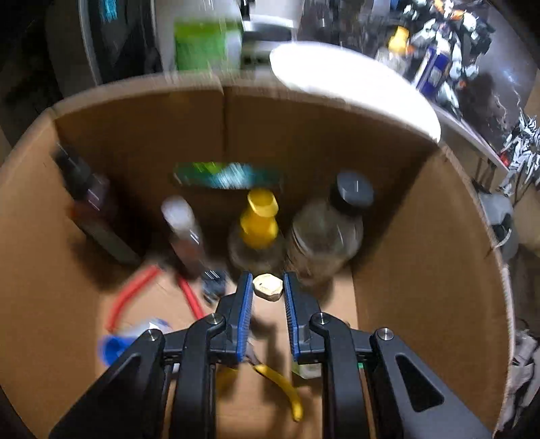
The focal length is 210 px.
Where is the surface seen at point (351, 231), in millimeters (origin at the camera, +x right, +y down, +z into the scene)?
(52, 3, 124)

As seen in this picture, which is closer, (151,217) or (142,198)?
(142,198)

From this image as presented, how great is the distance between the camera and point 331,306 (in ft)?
0.600

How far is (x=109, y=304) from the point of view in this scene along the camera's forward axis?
148 millimetres

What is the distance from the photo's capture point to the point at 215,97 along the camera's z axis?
0.085 meters

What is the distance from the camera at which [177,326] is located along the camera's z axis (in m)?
0.153

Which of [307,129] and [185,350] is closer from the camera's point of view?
[185,350]

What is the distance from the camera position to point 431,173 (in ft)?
0.335

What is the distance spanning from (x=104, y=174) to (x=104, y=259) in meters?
0.093

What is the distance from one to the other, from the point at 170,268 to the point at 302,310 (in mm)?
142

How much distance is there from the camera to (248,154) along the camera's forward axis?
11.8 centimetres

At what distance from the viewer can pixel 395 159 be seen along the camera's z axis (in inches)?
4.49

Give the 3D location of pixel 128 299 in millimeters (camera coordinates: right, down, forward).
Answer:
(-131, 68, 154)

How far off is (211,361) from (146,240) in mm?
156

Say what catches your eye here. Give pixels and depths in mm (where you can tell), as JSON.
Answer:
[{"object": "clear bottle", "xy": [184, 233]}, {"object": "open cardboard box", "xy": [422, 253], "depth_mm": 109}, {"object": "beige cap", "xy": [268, 288], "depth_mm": 115}, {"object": "dark-lidded jar", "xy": [324, 230], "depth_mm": 129}, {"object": "yellow-capped bottle", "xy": [258, 220], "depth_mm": 128}, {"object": "dark bottle", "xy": [91, 209], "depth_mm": 98}]

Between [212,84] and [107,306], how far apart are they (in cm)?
20.6

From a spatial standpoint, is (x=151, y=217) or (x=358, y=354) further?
(x=151, y=217)

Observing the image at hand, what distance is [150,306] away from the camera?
15.7 centimetres
